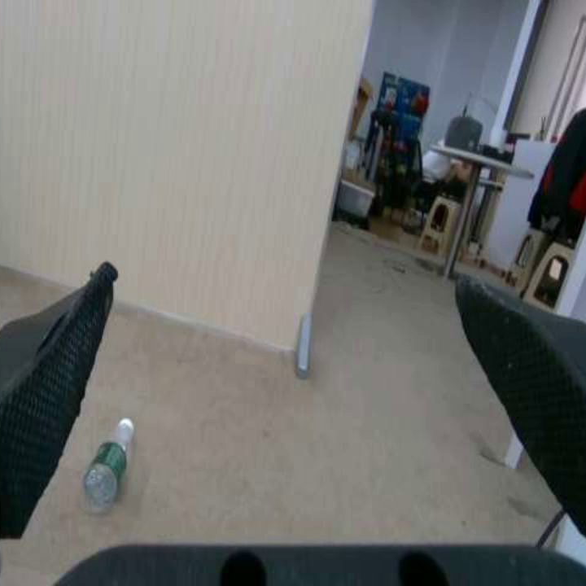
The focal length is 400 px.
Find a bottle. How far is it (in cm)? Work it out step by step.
Pixel: (104, 474)
Edge pixels: (93, 460), (124, 469)
Size in pixels = √((124 − 93)² + (469 − 460)²) = 32 px
Actual size ≈ 5.4 cm
Depth = focal length × actual size ÷ size in pixels = 400 × 5.4 ÷ 32 = 67.5 cm
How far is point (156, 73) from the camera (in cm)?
115.7
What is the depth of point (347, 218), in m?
3.993
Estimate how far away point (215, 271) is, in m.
1.277
